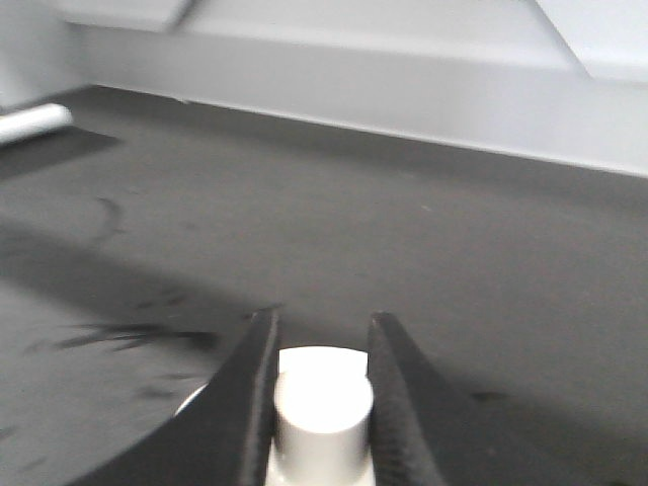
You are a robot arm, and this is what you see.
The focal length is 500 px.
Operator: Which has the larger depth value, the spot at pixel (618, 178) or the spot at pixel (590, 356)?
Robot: the spot at pixel (618, 178)
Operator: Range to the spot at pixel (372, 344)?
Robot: ~0.112 meters
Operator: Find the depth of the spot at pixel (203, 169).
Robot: ~0.720 meters
